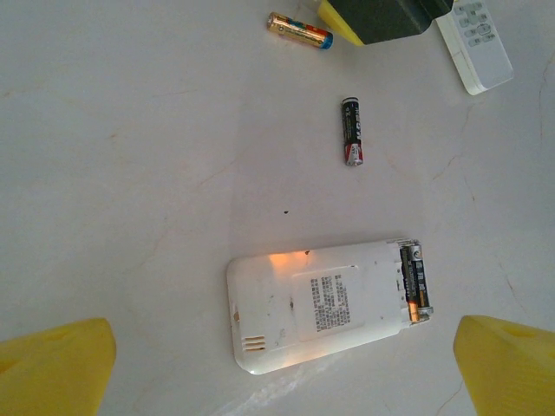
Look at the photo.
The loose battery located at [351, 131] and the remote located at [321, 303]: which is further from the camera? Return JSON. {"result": "loose battery"}
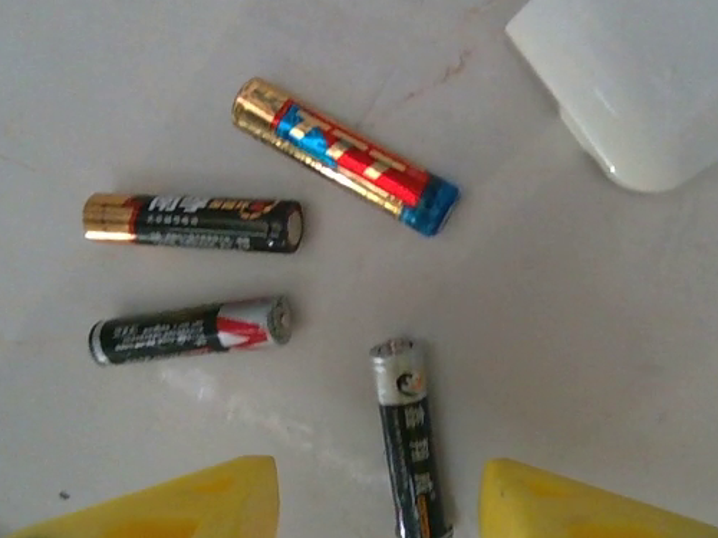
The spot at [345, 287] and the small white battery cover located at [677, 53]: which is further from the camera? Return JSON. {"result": "spot at [345, 287]"}
